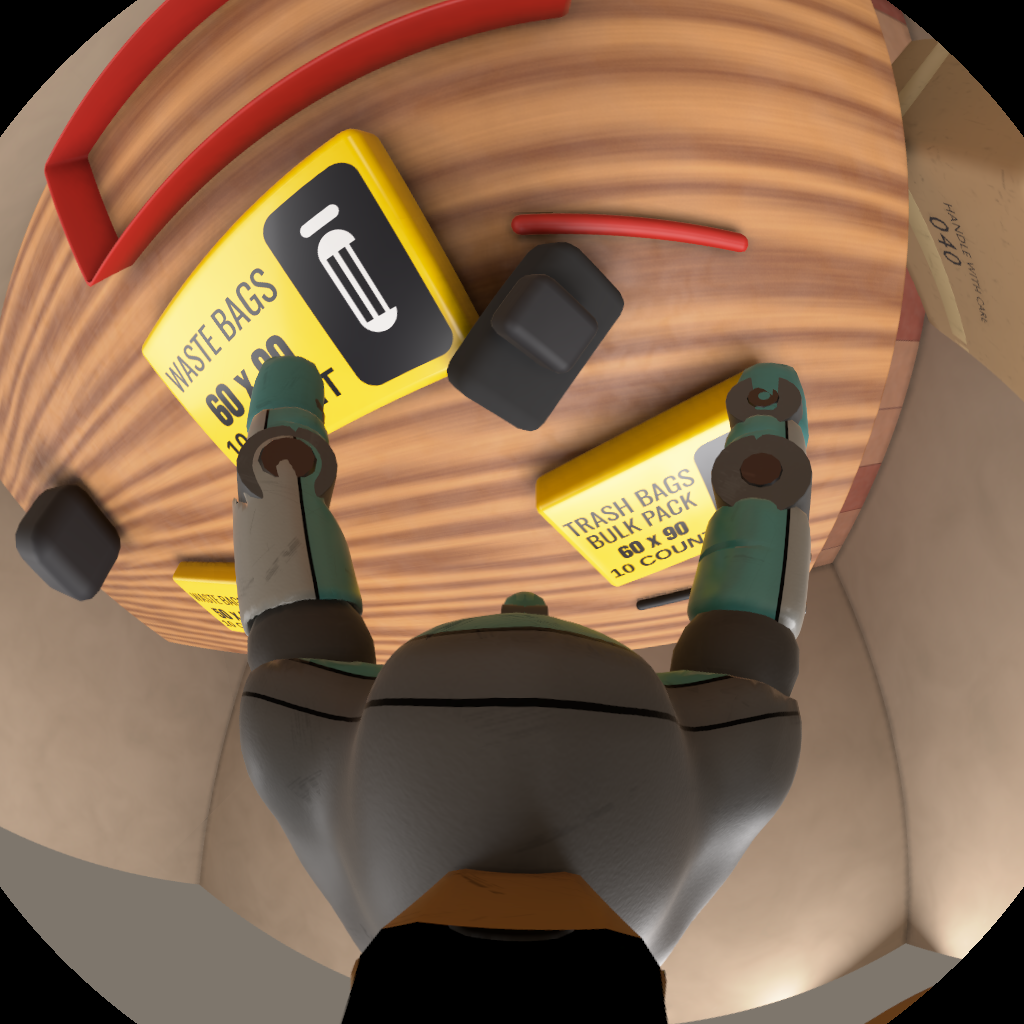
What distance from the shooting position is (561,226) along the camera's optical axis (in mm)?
209

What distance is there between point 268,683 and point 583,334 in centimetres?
20.2

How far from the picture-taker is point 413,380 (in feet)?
0.880

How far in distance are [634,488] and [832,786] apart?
6.673 ft

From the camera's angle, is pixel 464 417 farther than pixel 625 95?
Yes

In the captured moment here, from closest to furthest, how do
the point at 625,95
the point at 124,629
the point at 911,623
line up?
the point at 625,95 < the point at 911,623 < the point at 124,629

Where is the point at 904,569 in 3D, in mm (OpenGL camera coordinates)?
(1807, -265, -1080)

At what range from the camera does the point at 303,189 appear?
0.157 m

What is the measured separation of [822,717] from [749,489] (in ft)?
7.114

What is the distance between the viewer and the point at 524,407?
0.232m

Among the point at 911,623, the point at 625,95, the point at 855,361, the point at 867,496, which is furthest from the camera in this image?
the point at 867,496

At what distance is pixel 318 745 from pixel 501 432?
33.9cm

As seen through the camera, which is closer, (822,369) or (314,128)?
(314,128)

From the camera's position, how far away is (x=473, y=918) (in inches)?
0.41

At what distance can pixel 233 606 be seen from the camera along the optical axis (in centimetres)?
59.9

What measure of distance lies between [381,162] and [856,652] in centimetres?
250.2

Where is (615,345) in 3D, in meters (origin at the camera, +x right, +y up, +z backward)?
(0.086, 0.138, -0.289)

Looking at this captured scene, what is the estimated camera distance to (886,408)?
1.002m

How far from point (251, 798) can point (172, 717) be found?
0.798m

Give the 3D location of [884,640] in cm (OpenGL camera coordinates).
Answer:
(190.2, -65.6, -120.9)

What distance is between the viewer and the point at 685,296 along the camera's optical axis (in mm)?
250

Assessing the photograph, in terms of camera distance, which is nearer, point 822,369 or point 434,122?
point 434,122

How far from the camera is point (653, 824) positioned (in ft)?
0.085
